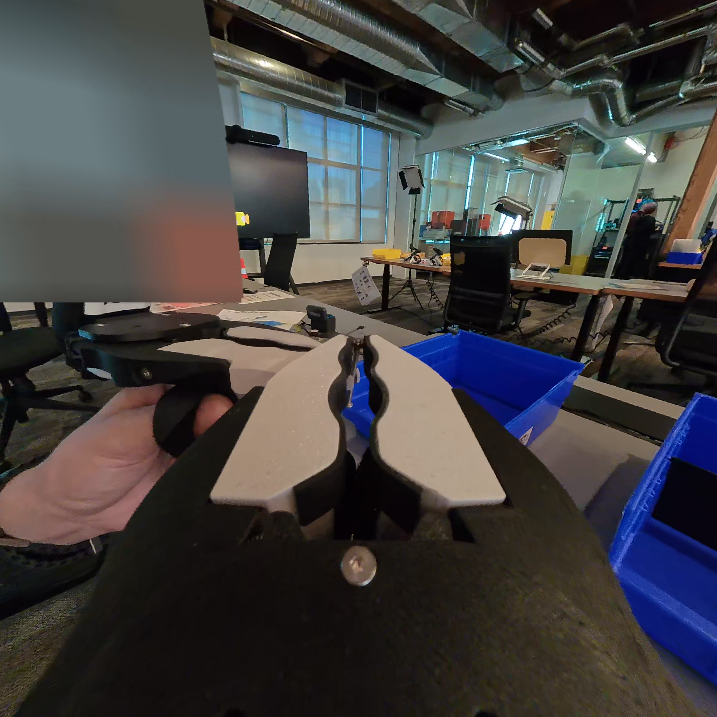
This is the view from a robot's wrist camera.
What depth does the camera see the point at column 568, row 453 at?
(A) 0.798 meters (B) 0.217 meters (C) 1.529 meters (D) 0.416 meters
(D) 0.416 meters
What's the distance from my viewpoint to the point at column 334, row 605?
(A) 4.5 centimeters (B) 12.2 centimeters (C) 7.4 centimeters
(A) 4.5 centimeters
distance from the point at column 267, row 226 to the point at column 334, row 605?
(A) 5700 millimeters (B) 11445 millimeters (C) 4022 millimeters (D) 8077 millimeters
(C) 4022 millimeters
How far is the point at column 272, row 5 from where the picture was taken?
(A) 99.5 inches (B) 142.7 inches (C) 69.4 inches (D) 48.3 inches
(A) 99.5 inches
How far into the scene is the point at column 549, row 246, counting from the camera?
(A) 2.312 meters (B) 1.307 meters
(A) 2.312 meters
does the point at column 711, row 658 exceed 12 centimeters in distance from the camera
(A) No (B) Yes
(B) Yes
